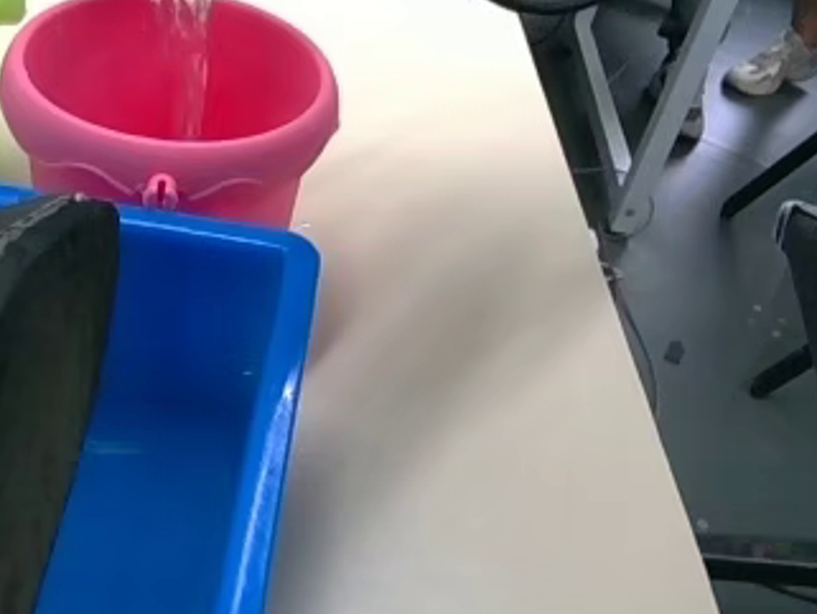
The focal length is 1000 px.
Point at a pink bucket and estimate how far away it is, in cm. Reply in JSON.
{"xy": [82, 92], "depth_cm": 34.3}
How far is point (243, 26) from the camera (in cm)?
35.3
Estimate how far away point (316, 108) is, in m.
0.307
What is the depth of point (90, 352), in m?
0.089
